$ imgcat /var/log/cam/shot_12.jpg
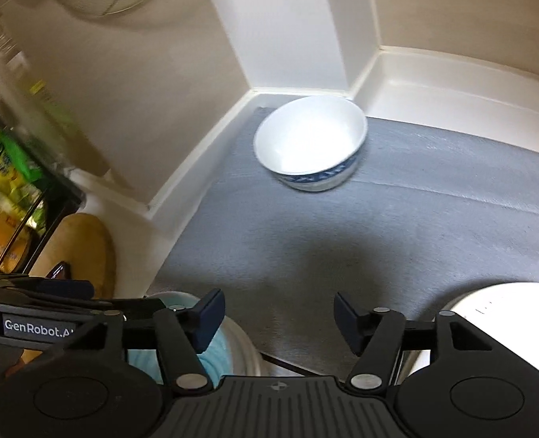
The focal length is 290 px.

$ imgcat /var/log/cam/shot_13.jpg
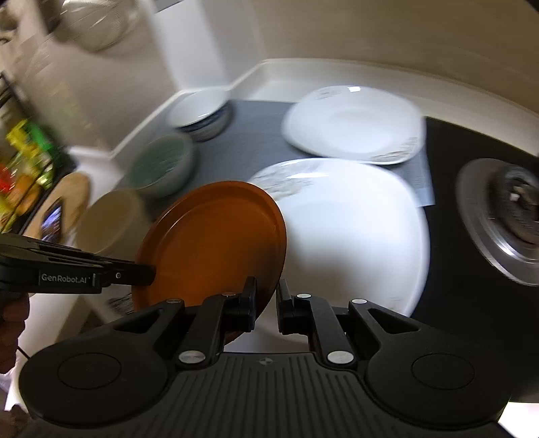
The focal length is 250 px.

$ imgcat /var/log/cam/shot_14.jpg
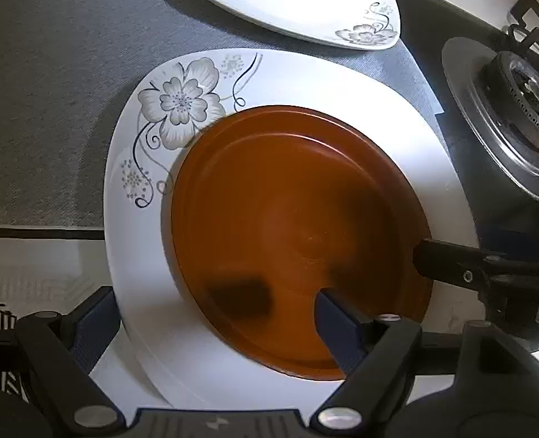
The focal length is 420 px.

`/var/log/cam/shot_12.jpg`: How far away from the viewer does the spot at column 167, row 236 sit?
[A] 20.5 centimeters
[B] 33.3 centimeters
B
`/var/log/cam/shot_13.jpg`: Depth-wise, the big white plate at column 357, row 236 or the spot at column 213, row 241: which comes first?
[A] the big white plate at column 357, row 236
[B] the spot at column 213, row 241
B
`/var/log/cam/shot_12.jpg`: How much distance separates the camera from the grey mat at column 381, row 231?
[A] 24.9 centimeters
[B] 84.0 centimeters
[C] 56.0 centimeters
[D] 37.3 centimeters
A
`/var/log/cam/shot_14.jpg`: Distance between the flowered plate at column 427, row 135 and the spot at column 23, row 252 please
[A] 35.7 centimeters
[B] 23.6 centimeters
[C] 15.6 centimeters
B
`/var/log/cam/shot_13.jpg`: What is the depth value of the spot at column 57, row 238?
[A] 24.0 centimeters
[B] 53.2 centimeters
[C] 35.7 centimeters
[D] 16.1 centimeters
C
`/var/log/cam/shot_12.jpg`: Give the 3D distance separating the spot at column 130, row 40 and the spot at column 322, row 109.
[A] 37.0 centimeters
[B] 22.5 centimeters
B
